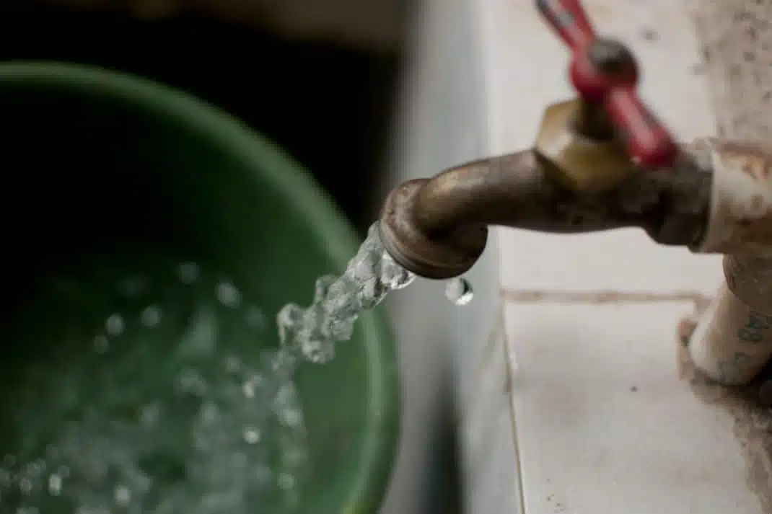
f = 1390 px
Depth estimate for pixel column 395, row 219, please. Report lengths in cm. Approx. 37.7 cm
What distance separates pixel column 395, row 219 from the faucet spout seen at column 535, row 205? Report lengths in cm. Approx. 4.2 cm
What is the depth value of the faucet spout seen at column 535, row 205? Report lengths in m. Approx. 0.354 m
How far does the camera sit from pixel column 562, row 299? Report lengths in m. Approx. 0.435 m
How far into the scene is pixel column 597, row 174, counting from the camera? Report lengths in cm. Approx. 33.9 cm
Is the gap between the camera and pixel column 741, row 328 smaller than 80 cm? Yes
